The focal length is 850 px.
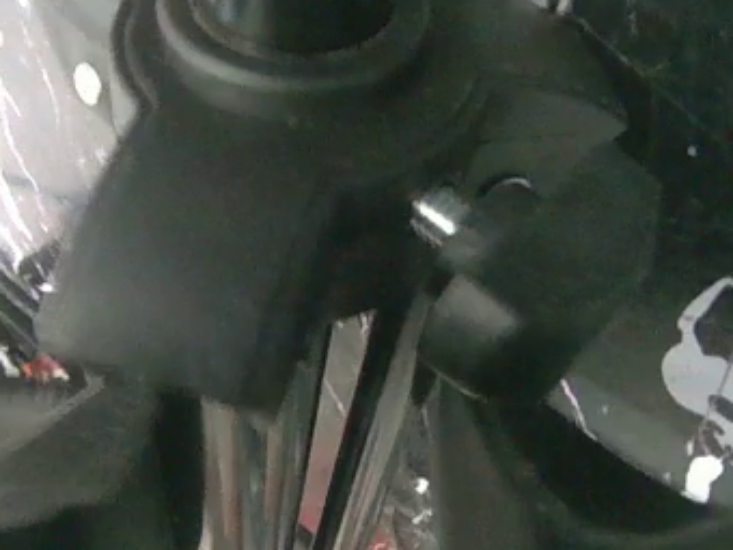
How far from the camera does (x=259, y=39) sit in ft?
0.273

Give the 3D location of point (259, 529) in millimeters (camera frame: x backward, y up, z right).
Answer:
(-125, -37, -16)

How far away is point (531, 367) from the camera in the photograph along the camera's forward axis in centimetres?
9.7

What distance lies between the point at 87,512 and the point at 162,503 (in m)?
0.037

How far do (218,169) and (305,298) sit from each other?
1.6 cm

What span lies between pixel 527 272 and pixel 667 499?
0.088 ft

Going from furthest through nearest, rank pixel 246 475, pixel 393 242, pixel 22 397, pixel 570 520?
pixel 22 397
pixel 246 475
pixel 393 242
pixel 570 520

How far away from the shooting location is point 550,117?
0.093 meters

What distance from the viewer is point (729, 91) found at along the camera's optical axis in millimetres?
94

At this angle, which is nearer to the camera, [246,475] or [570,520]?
[570,520]

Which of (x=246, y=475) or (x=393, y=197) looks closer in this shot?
(x=393, y=197)

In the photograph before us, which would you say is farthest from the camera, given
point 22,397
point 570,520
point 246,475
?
point 22,397

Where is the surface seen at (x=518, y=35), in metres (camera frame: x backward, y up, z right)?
(-0.096, 0.027, 0.017)

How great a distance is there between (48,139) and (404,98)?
20.6 cm

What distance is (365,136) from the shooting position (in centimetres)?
8.6

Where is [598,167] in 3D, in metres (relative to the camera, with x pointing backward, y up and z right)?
(-0.097, 0.012, 0.026)

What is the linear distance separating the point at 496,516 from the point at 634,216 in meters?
0.038

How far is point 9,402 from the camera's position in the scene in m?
0.182

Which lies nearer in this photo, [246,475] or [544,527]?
[544,527]

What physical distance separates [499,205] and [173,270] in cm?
3.5

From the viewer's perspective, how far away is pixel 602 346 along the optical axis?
0.136 m

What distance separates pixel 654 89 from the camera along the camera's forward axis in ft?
0.331

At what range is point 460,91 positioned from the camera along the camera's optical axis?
89 millimetres
